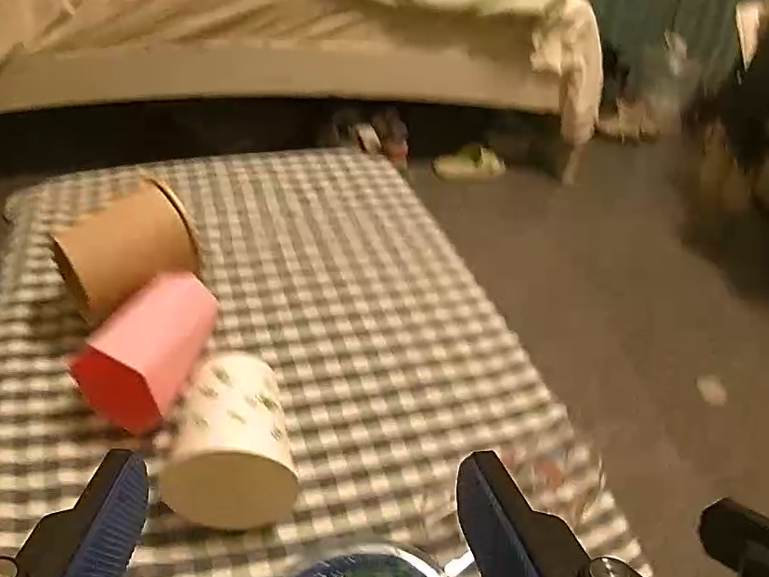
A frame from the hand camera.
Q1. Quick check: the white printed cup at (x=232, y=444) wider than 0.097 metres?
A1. no

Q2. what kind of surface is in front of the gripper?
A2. A flat surface covered with a dark and white checkered cloth.

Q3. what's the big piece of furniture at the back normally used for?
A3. It looks like a bed, which is used for sleeping or resting.

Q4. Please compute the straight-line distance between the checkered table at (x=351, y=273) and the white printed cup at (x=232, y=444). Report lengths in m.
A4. 0.235

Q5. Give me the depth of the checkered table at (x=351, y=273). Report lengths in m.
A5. 0.464

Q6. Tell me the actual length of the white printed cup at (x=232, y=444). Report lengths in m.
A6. 0.099

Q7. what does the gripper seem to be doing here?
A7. It seems to be set up for handling or sorting the cups lying in front of it, though it isn't clearly holding one yet.

